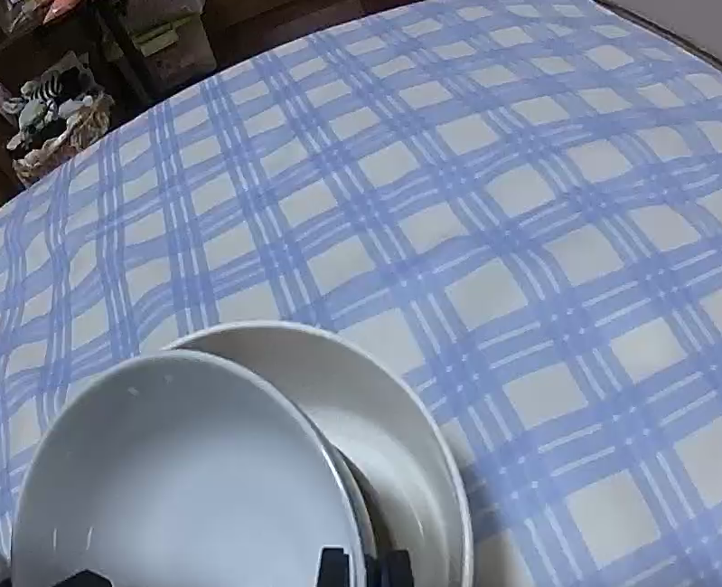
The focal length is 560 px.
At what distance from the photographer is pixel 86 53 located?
137.3 centimetres

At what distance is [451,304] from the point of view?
0.239 m

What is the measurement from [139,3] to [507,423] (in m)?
1.500

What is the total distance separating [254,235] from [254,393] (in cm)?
18.4

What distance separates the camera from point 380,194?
0.980 feet

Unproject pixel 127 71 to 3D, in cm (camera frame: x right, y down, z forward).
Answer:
(-65.3, -67.2, 142.8)

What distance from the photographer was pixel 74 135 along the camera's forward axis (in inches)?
46.30

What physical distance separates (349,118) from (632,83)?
0.638 ft

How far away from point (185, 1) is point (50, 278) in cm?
132.1

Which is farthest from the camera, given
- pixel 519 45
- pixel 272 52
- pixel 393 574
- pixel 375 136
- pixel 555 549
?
pixel 272 52

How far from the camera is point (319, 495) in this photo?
13.9cm

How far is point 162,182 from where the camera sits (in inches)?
14.73

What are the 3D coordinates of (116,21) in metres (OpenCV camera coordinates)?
(-0.562, -0.681, 1.127)

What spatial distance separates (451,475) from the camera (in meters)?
0.142

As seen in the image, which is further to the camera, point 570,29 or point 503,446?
point 570,29

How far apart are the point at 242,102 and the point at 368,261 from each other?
224mm

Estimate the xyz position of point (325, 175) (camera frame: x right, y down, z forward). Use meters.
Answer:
(-0.020, -0.070, 0.322)

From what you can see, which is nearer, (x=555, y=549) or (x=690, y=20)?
(x=555, y=549)

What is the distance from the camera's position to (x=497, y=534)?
0.576 feet

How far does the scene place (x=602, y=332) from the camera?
213 mm

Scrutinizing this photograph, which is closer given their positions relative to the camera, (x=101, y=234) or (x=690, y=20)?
(x=101, y=234)

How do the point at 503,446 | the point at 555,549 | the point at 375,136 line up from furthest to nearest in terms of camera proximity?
the point at 375,136, the point at 503,446, the point at 555,549

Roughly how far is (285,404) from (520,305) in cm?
13.5
